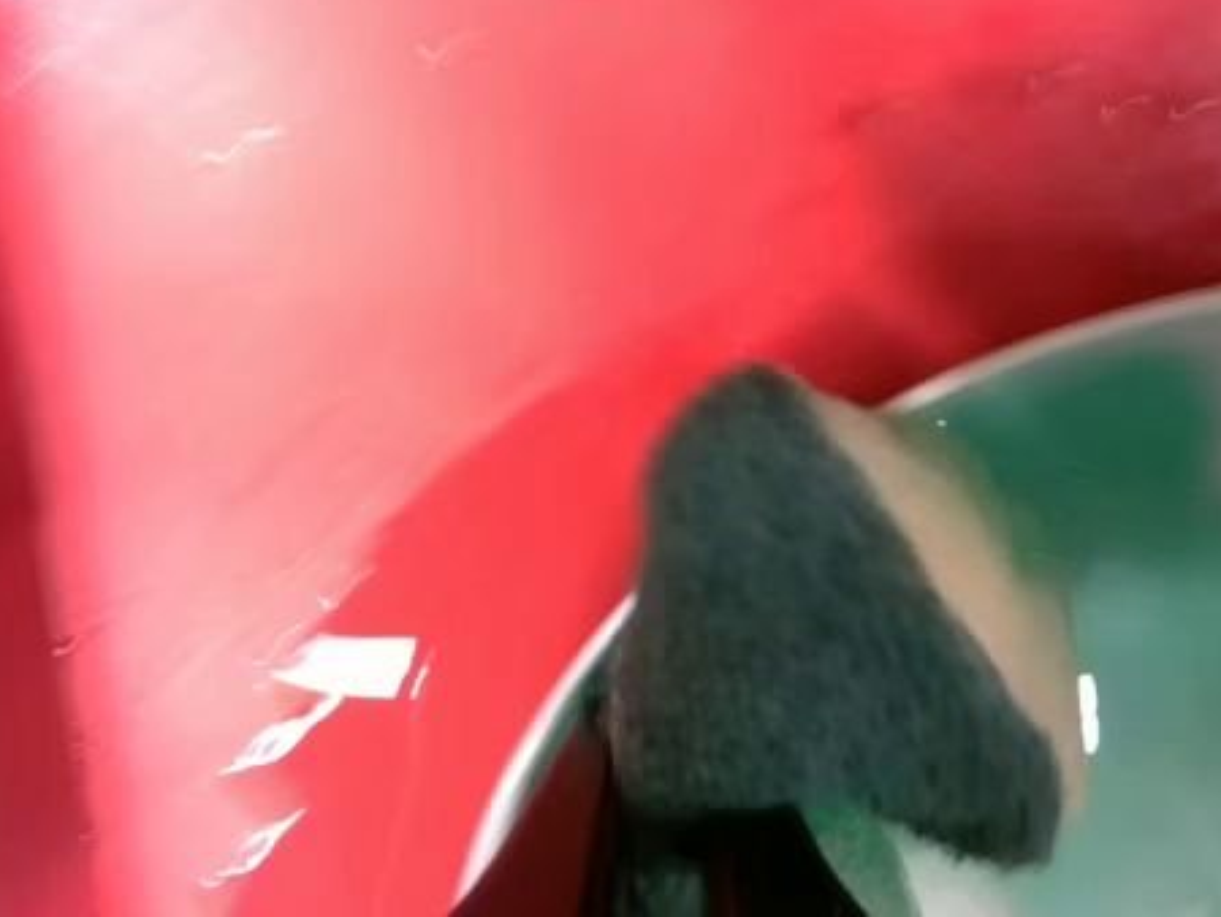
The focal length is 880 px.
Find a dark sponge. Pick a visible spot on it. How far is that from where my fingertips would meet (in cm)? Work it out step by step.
Where the fingertips would meet: at (657, 742), depth ≈ 9.5 cm
Dark sponge: at (815, 630), depth ≈ 8.3 cm
Ahead = object depth − fingertip depth = 8.3 − 9.5 = -1.2 cm
Right of the fingertips ≈ 1.5 cm
Down from the fingertips ≈ -1.5 cm
Straight-line distance = √(ahead² + right² + down²) = √((-1.2)² + 1.5² + (-1.5)²) = 2.4 cm
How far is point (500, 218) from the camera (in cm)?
9.5
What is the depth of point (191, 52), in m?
0.09
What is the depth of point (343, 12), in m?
0.09
